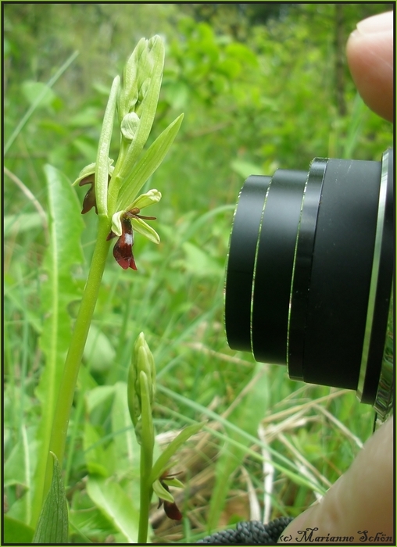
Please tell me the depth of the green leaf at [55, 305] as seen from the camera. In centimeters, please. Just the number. 19.5
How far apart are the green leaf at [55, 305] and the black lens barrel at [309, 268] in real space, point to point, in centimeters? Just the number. 7.9
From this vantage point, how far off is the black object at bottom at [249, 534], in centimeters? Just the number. 15.3
